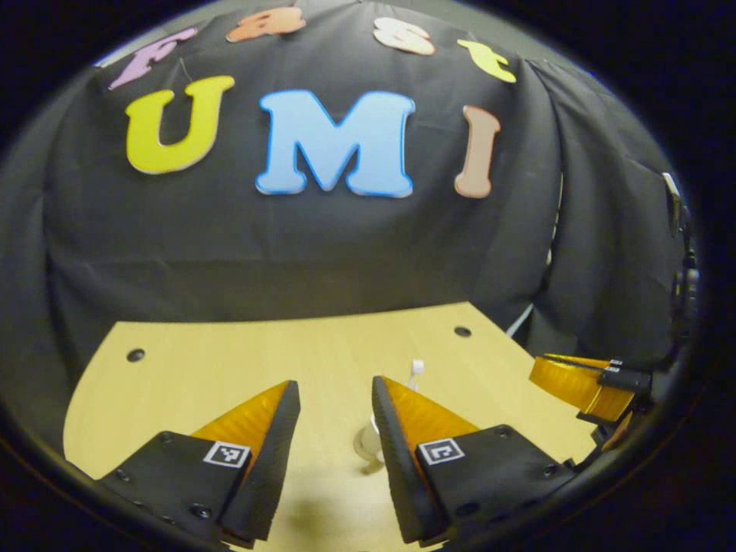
Question: Roughly how far is the spot at [449, 445] from the spot at [409, 427] in the actual scene?
a: 26 mm b: 13 mm
Answer: a

Question: The spot at [267, 423] — depth?
a: 42 mm b: 30 mm c: 84 mm d: 60 mm
Answer: c

Question: How distant is the spot at [247, 455] from the spot at [263, 400]?
a: 54 mm b: 28 mm
Answer: a

Question: Distance of the spot at [263, 400] from the lens?
a: 106 mm b: 66 mm c: 26 mm d: 41 mm
Answer: a

Question: Tell me the distance from the camera to the spot at [248, 412].
a: 182 mm b: 91 mm c: 46 mm
Answer: b

Question: How far are the spot at [248, 412] and the spot at [267, 423] from each other?
Answer: 15 mm.

Question: Which one is closer up, the spot at [247, 455] or the spot at [409, 427]?
a: the spot at [247, 455] b: the spot at [409, 427]
Answer: a

Question: how about the spot at [449, 445], is it farther than 100 mm from the camera
a: Yes b: No
Answer: b

